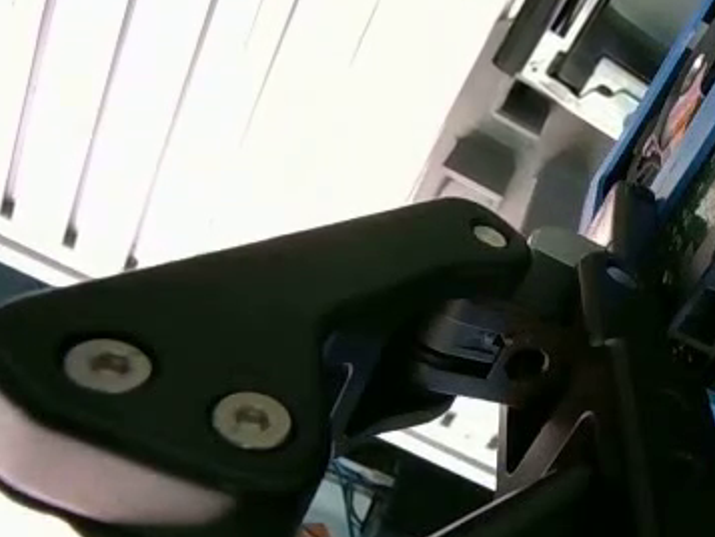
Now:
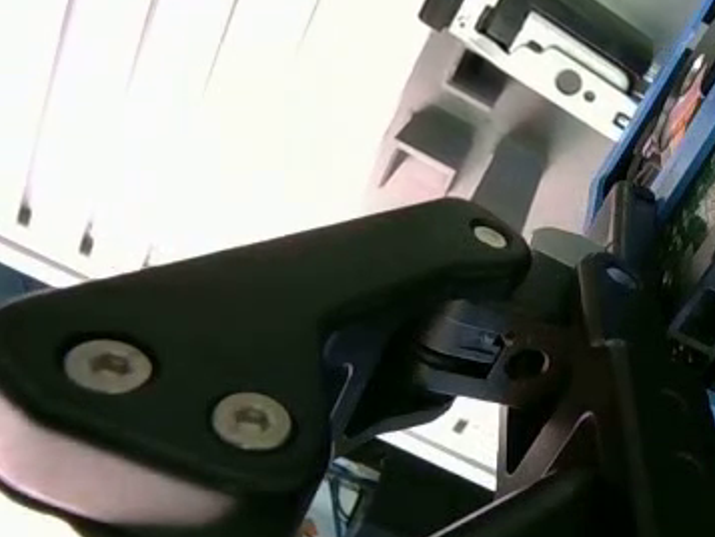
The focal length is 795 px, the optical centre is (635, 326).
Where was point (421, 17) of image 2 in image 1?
[495, 62]
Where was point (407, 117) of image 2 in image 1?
[453, 143]
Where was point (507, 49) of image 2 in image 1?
[578, 92]
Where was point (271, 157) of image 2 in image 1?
[315, 180]
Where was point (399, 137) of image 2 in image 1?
[446, 164]
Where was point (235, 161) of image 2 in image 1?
[279, 184]
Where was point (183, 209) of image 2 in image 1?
[226, 231]
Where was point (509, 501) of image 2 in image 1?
on the gripper
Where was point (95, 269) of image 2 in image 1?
hidden
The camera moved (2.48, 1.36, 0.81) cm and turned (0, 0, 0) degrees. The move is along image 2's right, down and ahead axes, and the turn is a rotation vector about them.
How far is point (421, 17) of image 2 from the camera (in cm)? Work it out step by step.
Same point in image 1: (495, 62)
Lens distortion: small
With the camera's turn undone = (495, 62) rotated by (0, 0, 0) degrees = (495, 62)
Disparity in x = 495 − 421 = 74 px
Pixels from centre = 495 − 635 = -140 px
Depth = (focal length × move right − pixels from centre × move ahead) / disparity = (795 × 2.48 − (-140) × 0.81) / 74 = (1971.6 − (-113.4)) / 74 = 2085 / 74 = 28.2 cm
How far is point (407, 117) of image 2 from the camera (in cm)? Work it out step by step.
Same point in image 1: (453, 143)
Lens distortion: small
With the camera's turn undone = (453, 143) rotated by (0, 0, 0) degrees = (453, 143)
Disparity in x = 453 − 407 = 46 px
Pixels from centre = 453 − 635 = -182 px
Depth = (focal length × move right − pixels from centre × move ahead) / disparity = (795 × 2.48 − (-182) × 0.81) / 46 = (1971.6 − (-147.42)) / 46 = 2119.02 / 46 = 46.1 cm
